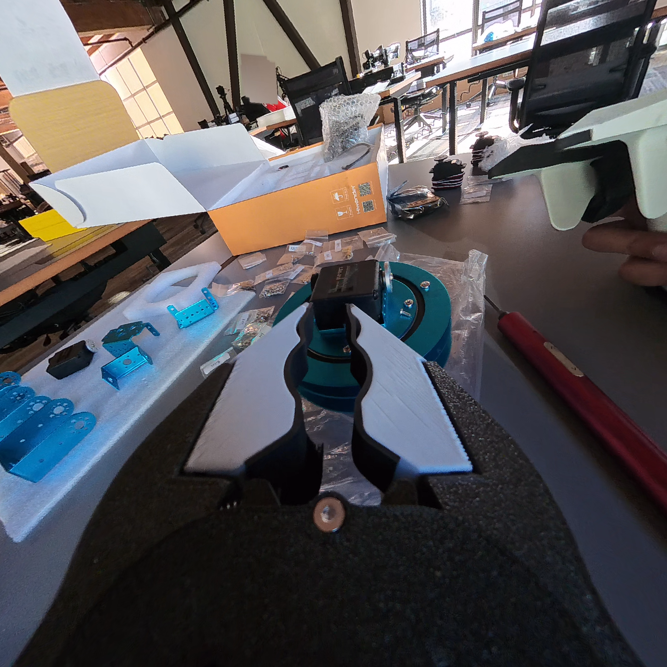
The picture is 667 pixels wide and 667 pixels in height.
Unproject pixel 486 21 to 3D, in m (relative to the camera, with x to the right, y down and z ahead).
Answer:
(1.981, -4.032, 3.615)

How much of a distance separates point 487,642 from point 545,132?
2454mm

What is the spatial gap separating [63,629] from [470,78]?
10.044 ft

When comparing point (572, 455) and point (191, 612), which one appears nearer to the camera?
point (191, 612)

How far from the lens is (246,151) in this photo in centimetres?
68.7

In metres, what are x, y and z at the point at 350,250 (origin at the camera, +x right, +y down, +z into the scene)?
(0.024, -0.118, 0.398)

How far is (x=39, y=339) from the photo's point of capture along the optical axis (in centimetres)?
213.6

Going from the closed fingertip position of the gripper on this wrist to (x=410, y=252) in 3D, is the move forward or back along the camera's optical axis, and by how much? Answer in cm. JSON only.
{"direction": "forward", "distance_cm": 20.8}

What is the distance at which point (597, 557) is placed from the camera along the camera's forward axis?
0.425 feet

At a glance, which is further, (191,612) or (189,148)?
(189,148)

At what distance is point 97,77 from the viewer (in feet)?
3.061

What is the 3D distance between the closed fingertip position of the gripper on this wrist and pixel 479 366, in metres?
0.135

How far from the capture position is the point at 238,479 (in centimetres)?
6.2

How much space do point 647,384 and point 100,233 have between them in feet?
4.543

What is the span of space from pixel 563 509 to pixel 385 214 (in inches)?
15.61

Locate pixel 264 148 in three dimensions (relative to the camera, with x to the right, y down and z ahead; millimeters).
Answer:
(-670, -1809, 2732)

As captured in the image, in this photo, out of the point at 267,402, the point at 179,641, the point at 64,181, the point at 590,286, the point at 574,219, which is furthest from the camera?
the point at 64,181

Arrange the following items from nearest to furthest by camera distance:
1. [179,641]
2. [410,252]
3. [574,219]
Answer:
1. [179,641]
2. [574,219]
3. [410,252]

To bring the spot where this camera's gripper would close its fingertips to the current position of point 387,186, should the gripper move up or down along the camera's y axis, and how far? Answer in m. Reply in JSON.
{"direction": "up", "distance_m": 0.284}

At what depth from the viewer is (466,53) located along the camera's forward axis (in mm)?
4635

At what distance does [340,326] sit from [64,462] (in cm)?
29.3

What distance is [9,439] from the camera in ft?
0.881

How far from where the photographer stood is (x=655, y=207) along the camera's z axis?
154 millimetres

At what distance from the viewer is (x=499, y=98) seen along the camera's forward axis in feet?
13.341

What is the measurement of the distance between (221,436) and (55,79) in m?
1.367

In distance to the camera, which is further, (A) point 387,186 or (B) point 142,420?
(A) point 387,186

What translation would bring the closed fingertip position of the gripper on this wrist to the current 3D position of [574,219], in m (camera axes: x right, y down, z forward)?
(0.178, -0.070, 0.054)
